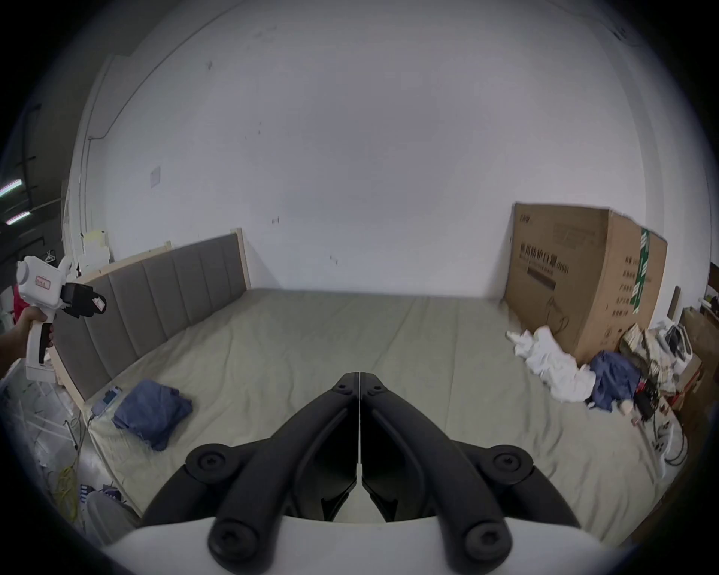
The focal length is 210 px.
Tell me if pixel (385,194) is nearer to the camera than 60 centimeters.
no
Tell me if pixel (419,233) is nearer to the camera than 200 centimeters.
yes
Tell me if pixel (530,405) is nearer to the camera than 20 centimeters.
no
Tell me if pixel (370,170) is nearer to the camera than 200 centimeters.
yes
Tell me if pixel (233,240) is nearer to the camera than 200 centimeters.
yes
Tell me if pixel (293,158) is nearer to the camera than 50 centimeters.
no
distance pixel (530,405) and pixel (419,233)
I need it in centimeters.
84.3 centimeters
